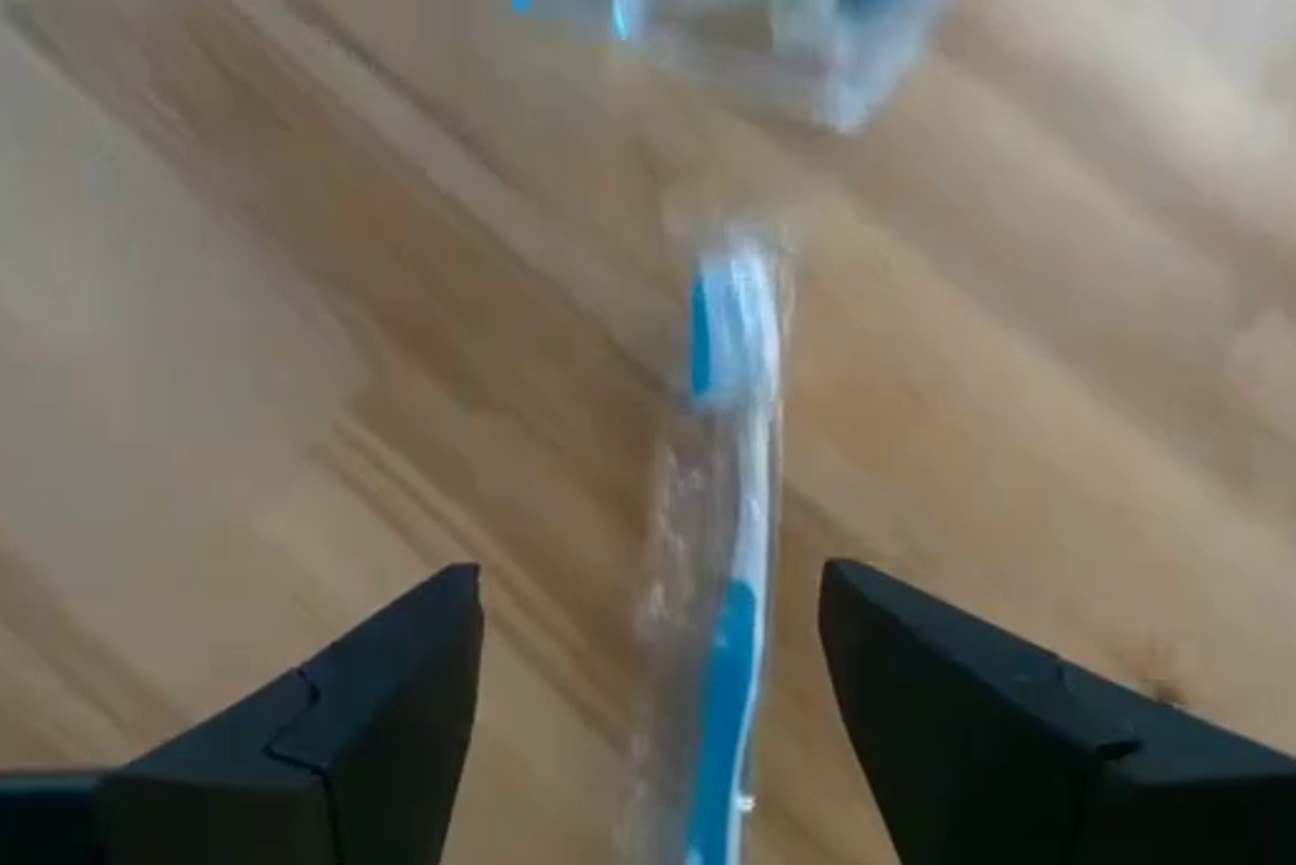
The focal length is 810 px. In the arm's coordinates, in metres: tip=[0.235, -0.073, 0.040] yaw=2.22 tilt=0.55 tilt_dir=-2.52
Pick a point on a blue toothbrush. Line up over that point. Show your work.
Blue toothbrush: at (723, 655)
Going straight down, the gripper lands at: (639, 595)
Error right in the image ≈ 0.016 m
Error up in the image ≈ -0.012 m
Image right, in the arm's axes = (cos(yaw), sin(yaw)) = (cos(2.22), sin(2.22)) = (-0.605, 0.797)
Image up, in the arm's axes = (-sin(yaw), cos(yaw)) = (-0.797, -0.605)
Move = error right · image right + error up · image up = 0.016 · (-0.605, 0.797) + (-0.012) · (-0.797, -0.605) = (0.000, 0.020) m
Target = tip + move = (0.235, -0.073) + (0.000, 0.020) = (0.235, -0.053) m
Distance to move = √(0.000² + 0.020²) = 0.02000 m
Lined up before the move (within 0.02 m)? 0.02000 ≥ 0.02, so no
